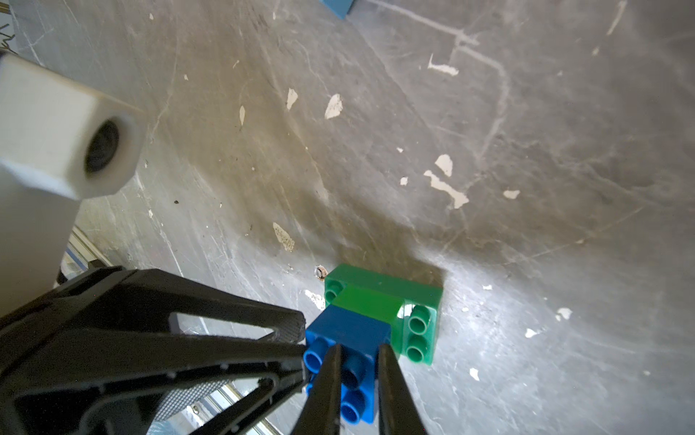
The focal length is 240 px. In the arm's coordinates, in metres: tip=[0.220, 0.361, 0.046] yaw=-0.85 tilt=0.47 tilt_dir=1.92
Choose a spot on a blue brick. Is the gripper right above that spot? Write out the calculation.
Blue brick: at (350, 330)
Where the gripper would land: (356, 358)
Gap right in the image ≈ -0.004 m
Gap up in the image ≈ 0.009 m
Image right, in the arm's axes = (cos(yaw), sin(yaw)) = (cos(-0.85), sin(-0.85)) = (0.660, -0.751)
Image up, in the arm's axes = (-sin(yaw), cos(yaw)) = (0.751, 0.660)
Move = gap right × image right + gap up × image up = -0.004 × (0.660, -0.751) + 0.009 × (0.751, 0.660) = (0.004, 0.009) m
Target = tip + move = (0.220, 0.361) + (0.004, 0.009) = (0.224, 0.370) m
Length of the move = √(0.004² + 0.009²) = 0.010 m
Lined up (within 0.02 m)? 0.010 < 0.02, so yes
